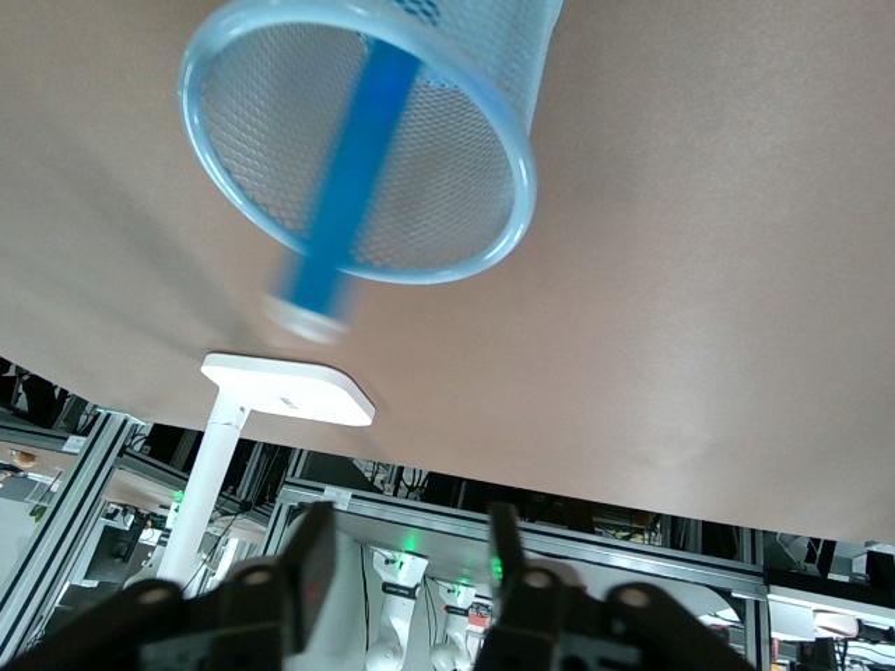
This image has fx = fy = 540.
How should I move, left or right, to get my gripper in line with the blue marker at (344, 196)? left
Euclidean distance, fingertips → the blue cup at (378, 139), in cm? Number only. 11.3
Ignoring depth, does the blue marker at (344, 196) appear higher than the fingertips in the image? yes
